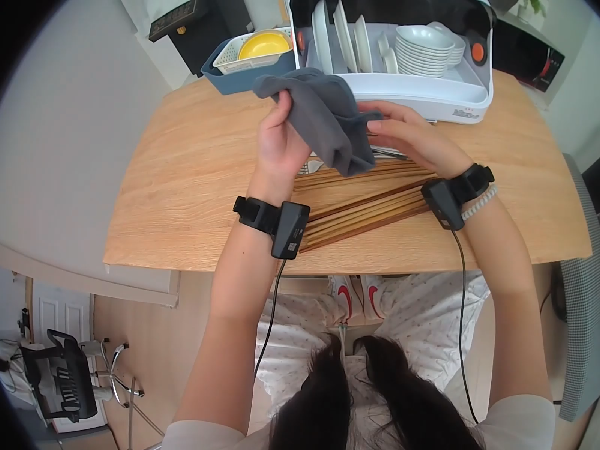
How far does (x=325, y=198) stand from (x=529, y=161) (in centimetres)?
42.3

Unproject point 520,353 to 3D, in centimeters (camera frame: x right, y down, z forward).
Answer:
(24.8, 14.4, 13.7)

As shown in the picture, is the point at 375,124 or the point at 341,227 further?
the point at 341,227

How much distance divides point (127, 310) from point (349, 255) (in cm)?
190.4

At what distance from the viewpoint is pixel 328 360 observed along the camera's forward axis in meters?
0.409

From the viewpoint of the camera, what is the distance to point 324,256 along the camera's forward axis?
311 mm

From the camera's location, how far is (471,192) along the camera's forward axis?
0.706ft

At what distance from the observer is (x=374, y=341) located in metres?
0.433

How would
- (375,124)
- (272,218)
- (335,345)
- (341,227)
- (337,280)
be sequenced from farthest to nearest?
(337,280)
(335,345)
(341,227)
(272,218)
(375,124)

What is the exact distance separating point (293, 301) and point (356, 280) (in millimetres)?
265

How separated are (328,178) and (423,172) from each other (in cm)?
15.4

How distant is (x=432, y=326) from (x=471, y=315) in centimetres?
10.1

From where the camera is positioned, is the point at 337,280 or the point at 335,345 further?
the point at 337,280

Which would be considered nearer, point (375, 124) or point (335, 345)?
point (375, 124)

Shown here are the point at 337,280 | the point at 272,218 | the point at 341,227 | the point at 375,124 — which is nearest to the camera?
the point at 375,124

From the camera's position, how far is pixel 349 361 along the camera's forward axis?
0.417 meters

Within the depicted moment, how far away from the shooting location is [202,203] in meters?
0.403

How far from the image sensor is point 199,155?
1.477 ft

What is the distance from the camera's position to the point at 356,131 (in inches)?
10.67

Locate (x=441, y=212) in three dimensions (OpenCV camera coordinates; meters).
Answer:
(0.166, -0.018, 0.237)

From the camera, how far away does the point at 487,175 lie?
210 millimetres

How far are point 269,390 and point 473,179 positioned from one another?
58.4 cm

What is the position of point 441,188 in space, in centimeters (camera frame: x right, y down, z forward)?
(15.9, -4.5, 22.5)
